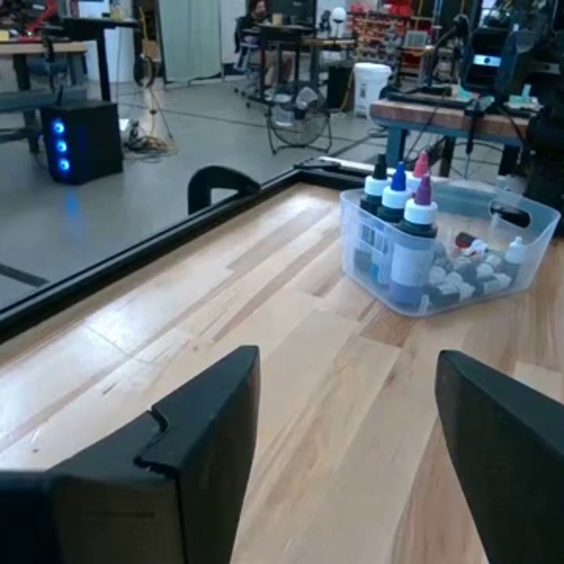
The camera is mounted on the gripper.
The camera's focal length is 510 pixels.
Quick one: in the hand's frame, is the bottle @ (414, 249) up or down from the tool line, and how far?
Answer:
2.6 inches down.
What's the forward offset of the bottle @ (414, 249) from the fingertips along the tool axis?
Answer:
13.1 inches.
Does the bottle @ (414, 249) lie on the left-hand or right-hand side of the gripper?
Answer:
Right.
